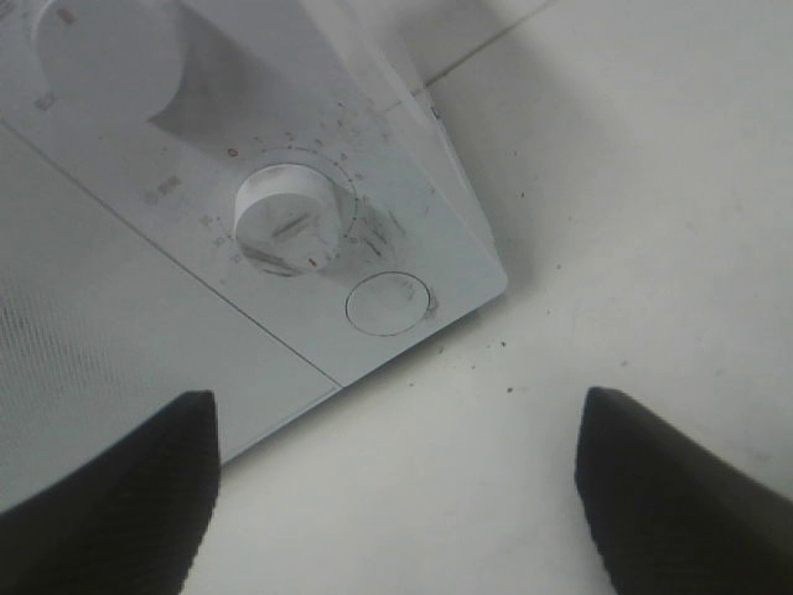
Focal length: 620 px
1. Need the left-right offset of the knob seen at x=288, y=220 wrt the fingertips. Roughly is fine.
0.03 m to the left.
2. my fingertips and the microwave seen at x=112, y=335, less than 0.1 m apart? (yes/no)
No.
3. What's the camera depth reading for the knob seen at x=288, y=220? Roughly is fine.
0.21 m.
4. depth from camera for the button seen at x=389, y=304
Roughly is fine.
0.26 m.
